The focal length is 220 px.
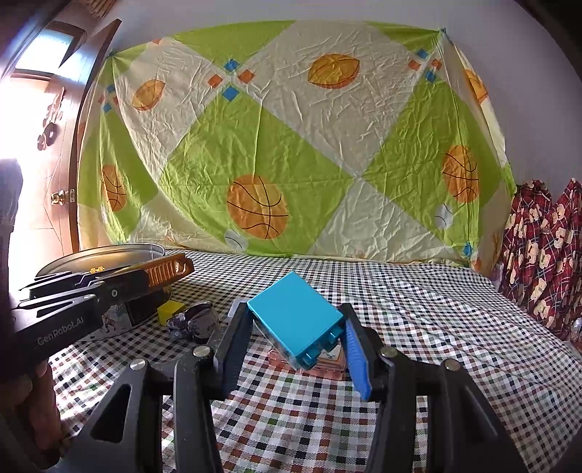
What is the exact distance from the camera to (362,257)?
546 mm

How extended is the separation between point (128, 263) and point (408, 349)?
527mm

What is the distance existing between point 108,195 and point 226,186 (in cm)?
44.9

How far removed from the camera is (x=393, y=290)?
38.5cm

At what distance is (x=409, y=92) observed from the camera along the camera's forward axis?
0.42 m

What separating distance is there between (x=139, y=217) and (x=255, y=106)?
47.0 cm

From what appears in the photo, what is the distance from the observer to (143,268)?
15.5cm

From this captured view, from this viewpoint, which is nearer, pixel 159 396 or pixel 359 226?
pixel 159 396

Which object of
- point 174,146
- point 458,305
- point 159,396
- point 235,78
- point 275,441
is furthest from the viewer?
point 174,146

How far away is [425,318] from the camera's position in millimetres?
278

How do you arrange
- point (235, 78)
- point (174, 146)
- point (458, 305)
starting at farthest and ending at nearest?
point (174, 146)
point (235, 78)
point (458, 305)

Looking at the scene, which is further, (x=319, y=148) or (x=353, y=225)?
(x=353, y=225)

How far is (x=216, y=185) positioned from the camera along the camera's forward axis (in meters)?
0.52

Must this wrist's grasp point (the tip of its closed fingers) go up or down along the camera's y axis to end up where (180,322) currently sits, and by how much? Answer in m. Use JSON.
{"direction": "down", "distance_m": 0.041}

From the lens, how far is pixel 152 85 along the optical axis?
1.485 ft

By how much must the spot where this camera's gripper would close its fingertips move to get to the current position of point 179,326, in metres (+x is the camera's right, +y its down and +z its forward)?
(-0.125, 0.045, 0.080)

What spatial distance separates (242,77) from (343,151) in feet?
1.11

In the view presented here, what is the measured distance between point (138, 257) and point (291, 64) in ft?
1.95

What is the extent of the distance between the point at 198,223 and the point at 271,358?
470 millimetres

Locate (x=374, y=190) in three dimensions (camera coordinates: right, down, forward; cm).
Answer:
(19.2, -14.4, 49.7)

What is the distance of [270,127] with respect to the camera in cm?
47.9

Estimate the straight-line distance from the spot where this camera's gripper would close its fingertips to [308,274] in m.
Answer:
0.33

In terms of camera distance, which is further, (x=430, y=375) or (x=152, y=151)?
(x=152, y=151)

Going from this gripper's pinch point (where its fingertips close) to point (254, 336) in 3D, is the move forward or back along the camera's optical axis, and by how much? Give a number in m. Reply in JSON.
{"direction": "forward", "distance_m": 0.117}

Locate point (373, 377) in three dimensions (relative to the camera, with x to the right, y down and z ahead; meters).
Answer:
(0.027, 0.043, 0.064)

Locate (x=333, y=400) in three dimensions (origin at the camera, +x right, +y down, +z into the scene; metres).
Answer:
(0.033, 0.125, 0.155)

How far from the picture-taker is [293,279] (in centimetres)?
11.7
